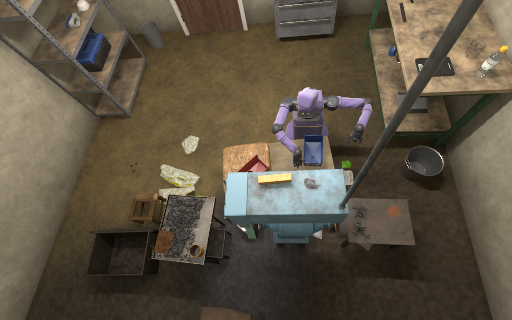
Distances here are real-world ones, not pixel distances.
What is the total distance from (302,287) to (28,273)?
2.500 meters

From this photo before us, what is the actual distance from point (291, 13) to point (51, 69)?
102.15 inches

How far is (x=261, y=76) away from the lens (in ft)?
10.191

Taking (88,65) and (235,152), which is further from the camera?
(88,65)

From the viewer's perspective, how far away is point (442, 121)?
7.431 feet

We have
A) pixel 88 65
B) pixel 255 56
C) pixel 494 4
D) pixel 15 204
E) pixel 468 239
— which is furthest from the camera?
pixel 255 56

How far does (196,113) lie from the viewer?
301.6 cm

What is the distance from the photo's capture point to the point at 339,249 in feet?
7.155

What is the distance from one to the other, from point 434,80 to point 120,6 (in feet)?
12.414

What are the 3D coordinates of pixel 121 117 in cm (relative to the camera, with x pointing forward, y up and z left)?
(316.1, 52.8, 167.2)

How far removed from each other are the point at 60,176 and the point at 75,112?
731mm

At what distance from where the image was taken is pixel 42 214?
8.141 feet

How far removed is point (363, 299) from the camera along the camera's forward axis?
2007 mm

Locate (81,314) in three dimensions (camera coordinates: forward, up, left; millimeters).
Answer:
(2267, -1378, 1556)

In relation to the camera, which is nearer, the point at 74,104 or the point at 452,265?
the point at 452,265

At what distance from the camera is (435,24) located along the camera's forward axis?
1896 mm

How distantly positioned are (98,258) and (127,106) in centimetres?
173.9

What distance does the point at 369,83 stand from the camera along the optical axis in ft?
9.306

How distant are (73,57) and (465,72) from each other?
313.5 cm

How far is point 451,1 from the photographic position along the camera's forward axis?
6.454 feet

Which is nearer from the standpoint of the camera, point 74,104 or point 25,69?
point 25,69

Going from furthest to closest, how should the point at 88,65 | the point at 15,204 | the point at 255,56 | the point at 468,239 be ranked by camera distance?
the point at 255,56
the point at 88,65
the point at 15,204
the point at 468,239

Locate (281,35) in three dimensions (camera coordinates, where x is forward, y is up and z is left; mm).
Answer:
(3130, 1533, -314)
